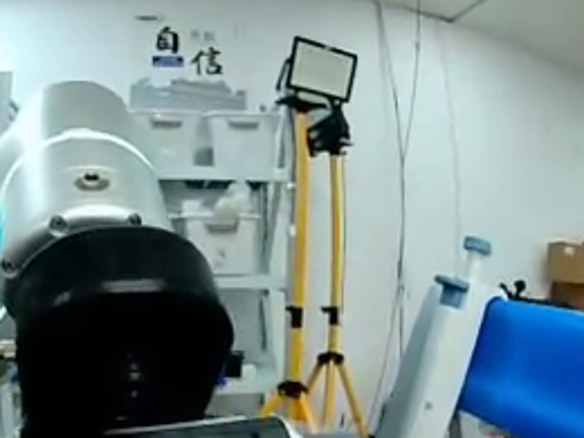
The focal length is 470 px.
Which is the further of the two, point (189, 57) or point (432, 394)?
point (189, 57)

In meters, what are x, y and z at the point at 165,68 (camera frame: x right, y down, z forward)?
(-0.611, -0.800, 2.334)

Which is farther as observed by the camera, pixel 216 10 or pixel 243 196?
pixel 216 10

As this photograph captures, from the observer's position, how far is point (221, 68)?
95.67 inches

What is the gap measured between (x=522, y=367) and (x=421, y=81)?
112.56 inches

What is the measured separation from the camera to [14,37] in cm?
210.0

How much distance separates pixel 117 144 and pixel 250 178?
62.30 inches

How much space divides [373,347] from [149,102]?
5.792 feet

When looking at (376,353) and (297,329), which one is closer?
(297,329)

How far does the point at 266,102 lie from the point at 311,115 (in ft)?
1.532

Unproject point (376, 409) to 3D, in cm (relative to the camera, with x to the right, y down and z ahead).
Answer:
(53.1, 105.4, 256.3)

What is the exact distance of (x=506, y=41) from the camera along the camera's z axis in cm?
314.7

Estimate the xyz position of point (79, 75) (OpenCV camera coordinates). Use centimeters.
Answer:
(-102.7, -77.9, 219.3)

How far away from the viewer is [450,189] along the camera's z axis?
111.41 inches

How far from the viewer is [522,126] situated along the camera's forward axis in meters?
3.098

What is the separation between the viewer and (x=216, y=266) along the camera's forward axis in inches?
69.06

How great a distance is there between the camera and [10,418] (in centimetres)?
149.7

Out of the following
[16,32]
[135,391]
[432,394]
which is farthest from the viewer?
[16,32]

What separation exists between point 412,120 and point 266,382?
70.17 inches

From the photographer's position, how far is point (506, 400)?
0.749ft

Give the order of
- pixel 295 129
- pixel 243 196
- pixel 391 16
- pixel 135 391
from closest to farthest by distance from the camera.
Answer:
1. pixel 135 391
2. pixel 243 196
3. pixel 295 129
4. pixel 391 16

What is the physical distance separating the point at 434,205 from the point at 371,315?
2.518 ft

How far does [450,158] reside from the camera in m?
2.851
